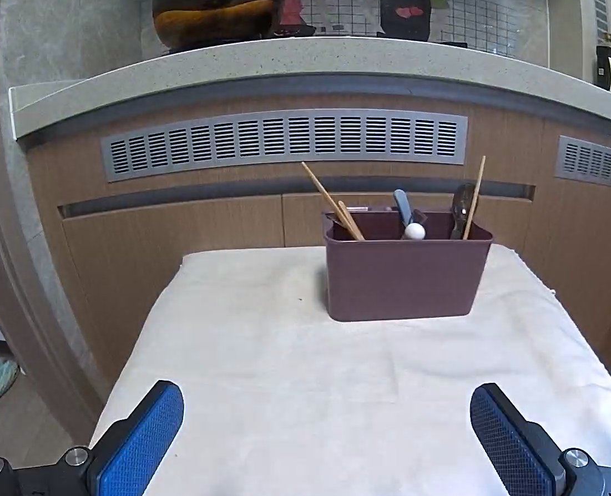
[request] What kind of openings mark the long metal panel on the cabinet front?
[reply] Rows of horizontal slots
[request] Determine whether the spot at column 457, row 91 is located at a distance greater than 27 inches from the camera. (yes/no)
[reply] No.
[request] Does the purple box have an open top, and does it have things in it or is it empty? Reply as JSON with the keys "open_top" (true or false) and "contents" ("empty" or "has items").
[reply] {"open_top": true, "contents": "has items"}
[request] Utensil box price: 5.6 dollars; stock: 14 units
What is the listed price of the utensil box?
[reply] The utensil box is priced at 5.6 dollars.
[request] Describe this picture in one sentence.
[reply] Two gripper jaws reach toward a cloth-covered table with a dark purple box of utensils on it, in front of wooden cabinets and a counter.
